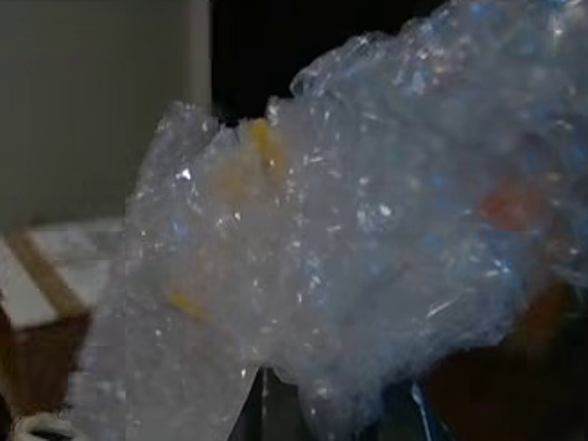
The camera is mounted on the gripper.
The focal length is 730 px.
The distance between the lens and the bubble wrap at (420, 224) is 94mm.
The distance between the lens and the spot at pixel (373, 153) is 101mm.
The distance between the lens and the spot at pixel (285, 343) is 93mm.
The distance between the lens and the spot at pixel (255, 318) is 100mm.
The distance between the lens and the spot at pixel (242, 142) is 119mm.
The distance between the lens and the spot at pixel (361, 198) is 98mm.
